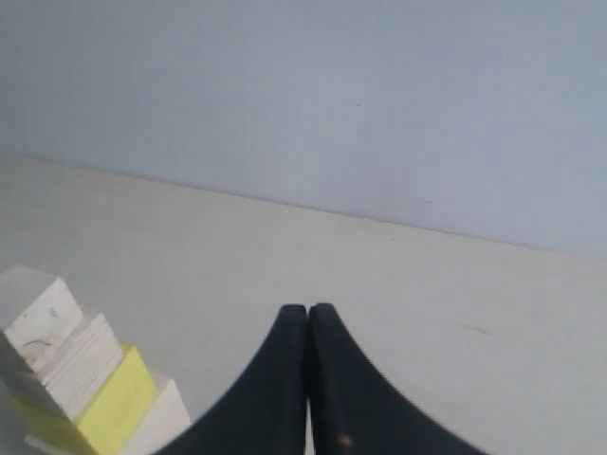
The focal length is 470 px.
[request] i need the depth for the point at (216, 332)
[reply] 51.0 centimeters
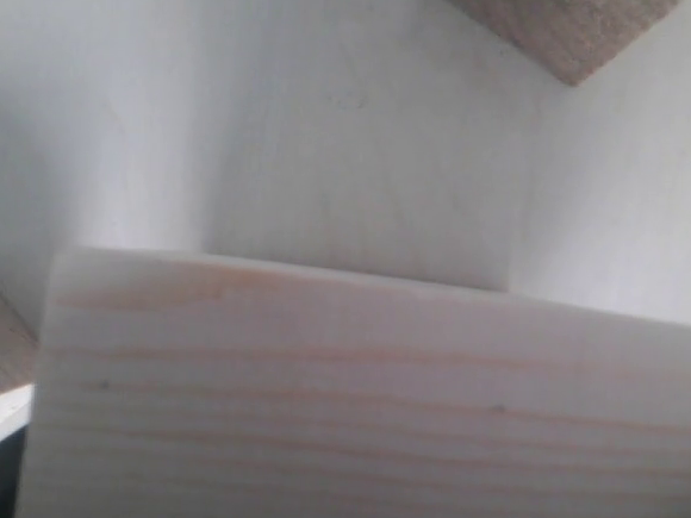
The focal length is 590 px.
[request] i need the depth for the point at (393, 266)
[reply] 15.1 centimeters
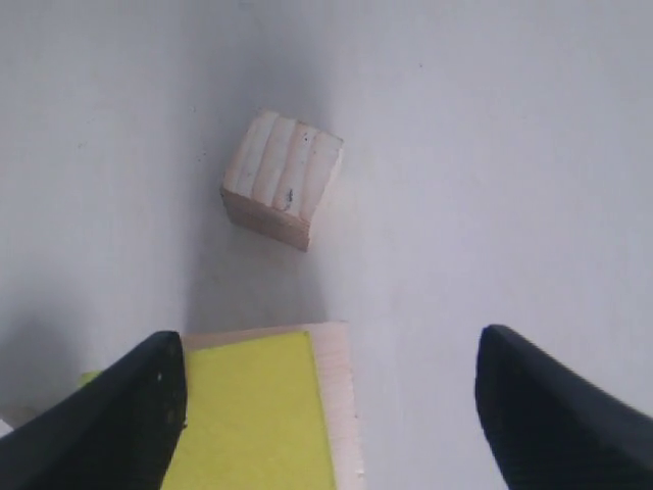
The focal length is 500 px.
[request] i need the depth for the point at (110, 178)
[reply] 30.3 centimeters
